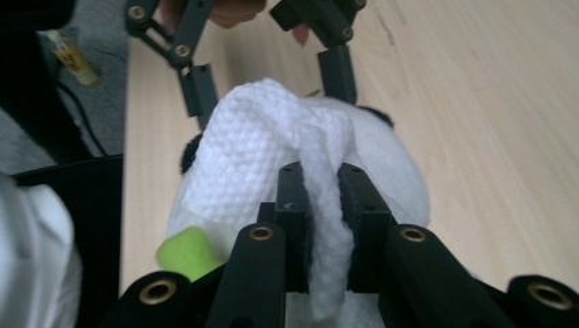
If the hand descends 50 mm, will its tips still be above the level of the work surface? Yes
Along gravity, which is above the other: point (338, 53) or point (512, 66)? Point (338, 53)
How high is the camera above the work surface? 216 mm
